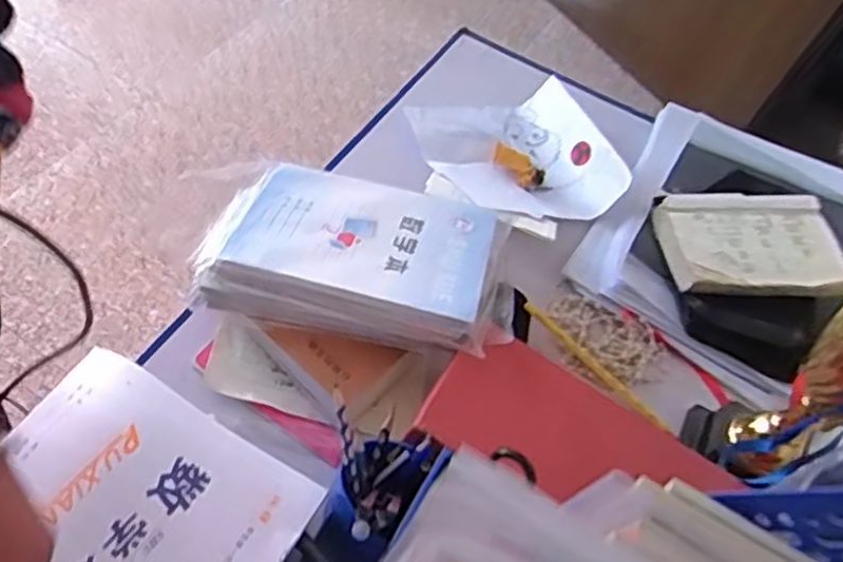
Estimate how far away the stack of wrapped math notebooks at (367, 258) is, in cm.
63.1
